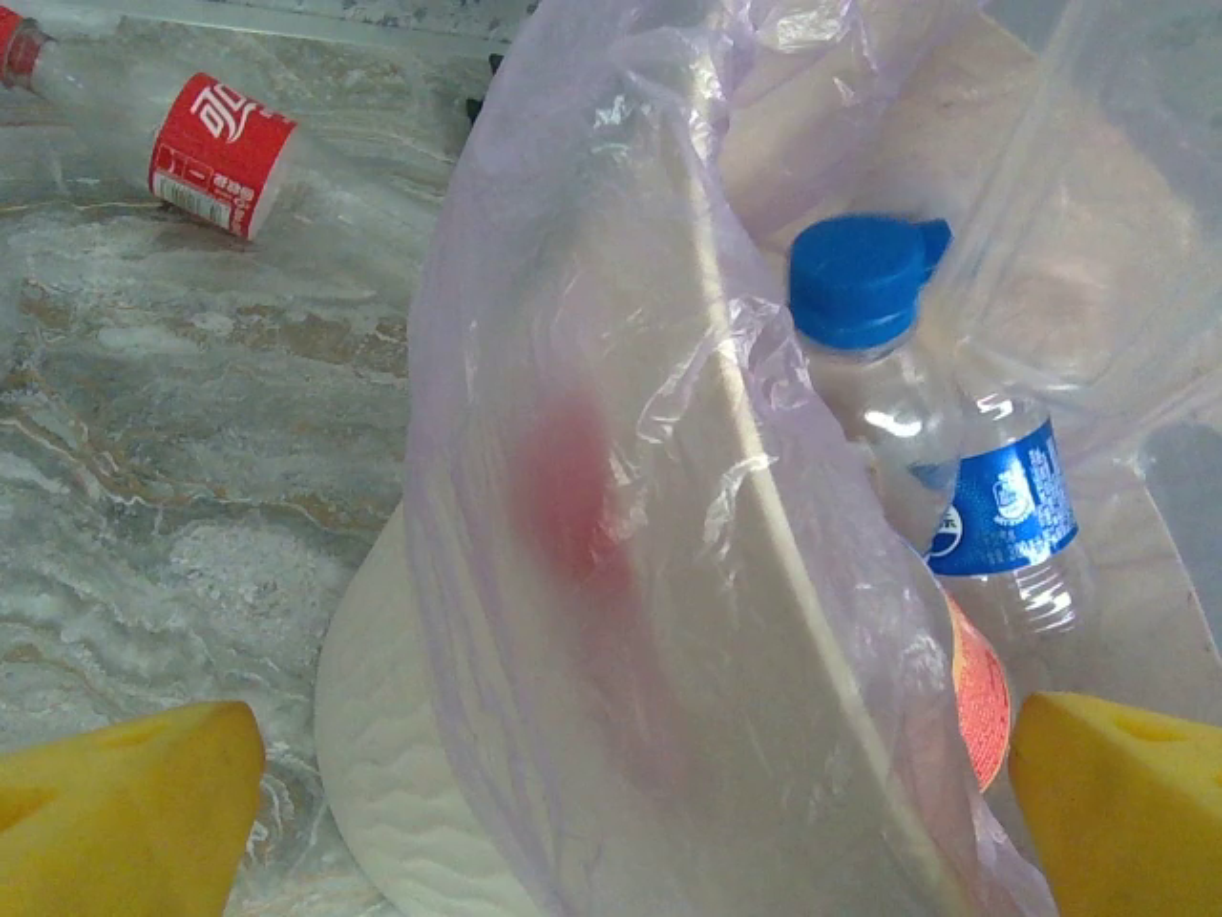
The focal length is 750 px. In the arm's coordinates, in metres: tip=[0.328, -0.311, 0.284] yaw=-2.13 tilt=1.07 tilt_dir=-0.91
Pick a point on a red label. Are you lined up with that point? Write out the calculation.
Red label: pixel (218, 148)
Where the gripper would land if lowered straight down: (630, 741)
Offset right in the picture ~ -0.093 m
Offset up in the picture ~ 0.272 m
Picture right, in the arm's axes = (cos(yaw), sin(yaw)) = (cos(-2.13), sin(-2.13)) = (-0.531, -0.848)
Picture up, in the arm's axes = (-sin(yaw), cos(yaw)) = (0.848, -0.531)
Move = offset right * picture right + offset up * picture up = -0.093 * (-0.531, -0.848) + 0.272 * (0.848, -0.531) = (0.280, -0.066) m
Goal = tip + move = (0.328, -0.311) + (0.280, -0.066) = (0.608, -0.377) m
Distance to move = sqrt(0.280**2 + (-0.066)**2) = 0.288 m
Lined up (within 0.02 m)? 0.288 >= 0.02, so no
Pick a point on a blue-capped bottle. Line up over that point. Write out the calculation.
Blue-capped bottle: pixel (863, 266)
Where the gripper would land if lowered straight down: (630, 741)
Offset right in the picture ~ 0.056 m
Offset up in the picture ~ 0.103 m
Picture right, in the arm's axes = (cos(yaw), sin(yaw)) = (cos(-2.13), sin(-2.13)) = (-0.531, -0.848)
Picture up, in the arm's axes = (-sin(yaw), cos(yaw)) = (0.848, -0.531)
Move = offset right * picture right + offset up * picture up = 0.056 * (-0.531, -0.848) + 0.103 * (0.848, -0.531) = (0.058, -0.102) m
Goal = tip + move = (0.328, -0.311) + (0.058, -0.102) = (0.386, -0.413) m
Distance to move = sqrt(0.058**2 + (-0.102)**2) = 0.117 m
Lined up already (within 0.02 m)? 0.117 >= 0.02, so no
